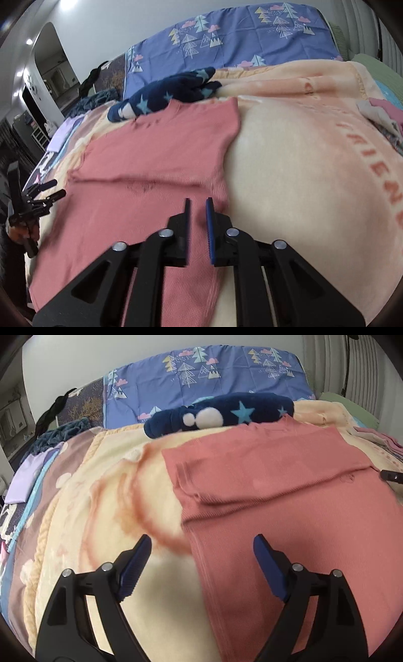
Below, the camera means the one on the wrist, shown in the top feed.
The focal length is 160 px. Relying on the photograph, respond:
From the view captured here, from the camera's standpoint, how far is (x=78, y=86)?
8.337 feet

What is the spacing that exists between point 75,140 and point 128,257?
88.2cm

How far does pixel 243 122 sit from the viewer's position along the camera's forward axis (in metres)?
0.214

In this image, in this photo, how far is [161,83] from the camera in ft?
1.028

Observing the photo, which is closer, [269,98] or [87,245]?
[87,245]

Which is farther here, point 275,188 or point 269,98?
point 269,98

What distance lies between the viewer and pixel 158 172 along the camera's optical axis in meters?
0.193

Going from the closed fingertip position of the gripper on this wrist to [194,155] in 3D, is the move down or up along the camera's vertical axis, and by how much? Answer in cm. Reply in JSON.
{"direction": "up", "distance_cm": 4.6}

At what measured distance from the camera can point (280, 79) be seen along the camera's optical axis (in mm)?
360

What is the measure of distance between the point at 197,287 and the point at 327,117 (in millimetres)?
266

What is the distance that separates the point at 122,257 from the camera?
0.056 meters

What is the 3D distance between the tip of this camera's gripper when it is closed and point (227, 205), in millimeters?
25

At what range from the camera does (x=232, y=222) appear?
12.3 centimetres

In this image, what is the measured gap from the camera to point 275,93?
0.347 metres

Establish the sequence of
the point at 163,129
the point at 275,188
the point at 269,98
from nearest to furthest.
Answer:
the point at 275,188, the point at 163,129, the point at 269,98

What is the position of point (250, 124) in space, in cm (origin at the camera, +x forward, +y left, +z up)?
(20.6, -7.3, 5.6)

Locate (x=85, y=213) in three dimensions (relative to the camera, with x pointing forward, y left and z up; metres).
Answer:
(0.197, 0.193, -0.084)

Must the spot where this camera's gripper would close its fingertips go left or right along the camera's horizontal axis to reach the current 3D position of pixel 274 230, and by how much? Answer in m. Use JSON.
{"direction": "right", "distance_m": 0.058}

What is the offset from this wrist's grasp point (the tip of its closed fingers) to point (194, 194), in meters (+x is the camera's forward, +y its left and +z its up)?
(0.025, 0.006, 0.005)

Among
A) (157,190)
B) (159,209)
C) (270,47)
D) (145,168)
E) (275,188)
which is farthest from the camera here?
(270,47)

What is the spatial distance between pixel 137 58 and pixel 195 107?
3.396 ft

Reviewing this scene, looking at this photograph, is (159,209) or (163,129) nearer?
(159,209)

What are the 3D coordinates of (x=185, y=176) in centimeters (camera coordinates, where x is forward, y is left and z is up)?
(17.5, 1.6, -1.4)

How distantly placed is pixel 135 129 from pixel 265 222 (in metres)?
0.310

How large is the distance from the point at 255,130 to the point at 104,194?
0.813 ft

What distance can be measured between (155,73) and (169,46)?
0.222 meters

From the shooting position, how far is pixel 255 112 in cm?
22.5
